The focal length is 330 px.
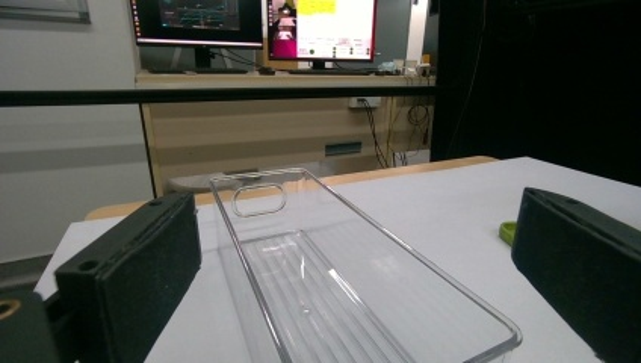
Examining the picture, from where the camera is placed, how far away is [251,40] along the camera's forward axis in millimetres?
1705

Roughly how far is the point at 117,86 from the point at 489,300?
1.355 metres

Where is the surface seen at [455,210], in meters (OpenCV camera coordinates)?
(0.177, 0.040, 0.432)

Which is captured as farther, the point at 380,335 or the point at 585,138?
the point at 585,138

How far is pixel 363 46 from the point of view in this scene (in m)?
1.881

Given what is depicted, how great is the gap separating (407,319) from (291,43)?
5.842ft

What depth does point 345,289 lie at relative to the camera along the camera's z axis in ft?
0.902

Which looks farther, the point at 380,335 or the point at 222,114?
the point at 222,114

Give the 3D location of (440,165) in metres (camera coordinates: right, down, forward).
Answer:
(0.254, -0.033, 0.700)

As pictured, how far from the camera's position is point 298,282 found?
28.2 centimetres

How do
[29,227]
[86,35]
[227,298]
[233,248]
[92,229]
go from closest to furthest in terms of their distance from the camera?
[233,248] < [227,298] < [92,229] < [86,35] < [29,227]

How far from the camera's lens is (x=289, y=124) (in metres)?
1.559

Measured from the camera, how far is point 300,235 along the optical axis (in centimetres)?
35.8

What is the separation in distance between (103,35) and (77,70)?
0.492 ft

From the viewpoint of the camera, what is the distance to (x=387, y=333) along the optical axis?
0.753 feet

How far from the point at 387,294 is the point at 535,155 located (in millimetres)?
1459

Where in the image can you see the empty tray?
(250, 250)

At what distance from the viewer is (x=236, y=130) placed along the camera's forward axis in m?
1.468
